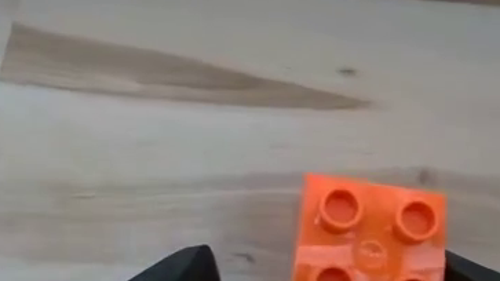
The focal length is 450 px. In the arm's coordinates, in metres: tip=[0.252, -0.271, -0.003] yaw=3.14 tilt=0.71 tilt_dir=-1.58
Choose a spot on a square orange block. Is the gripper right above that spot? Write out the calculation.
Square orange block: at (369, 258)
Going straight down, the gripper lands at: (320, 262)
Error right in the image ≈ 0.009 m
Error up in the image ≈ -0.002 m
Image right, in the arm's axes = (cos(yaw), sin(yaw)) = (cos(3.14), sin(3.14)) = (-1.000, 0.002)
Image up, in the arm's axes = (-sin(yaw), cos(yaw)) = (-0.002, -1.000)
Move = error right × image right + error up × image up = 0.009 × (-1.000, 0.002) + (-0.002) × (-0.002, -1.000) = (-0.009, 0.002) m
New position = tip + move = (0.252, -0.271) + (-0.009, 0.002) = (0.243, -0.269) m
Length of the move = √((-0.009)² + 0.002²) = 0.009 m
Lined up (within 0.02 m)? 0.009 < 0.02, so yes
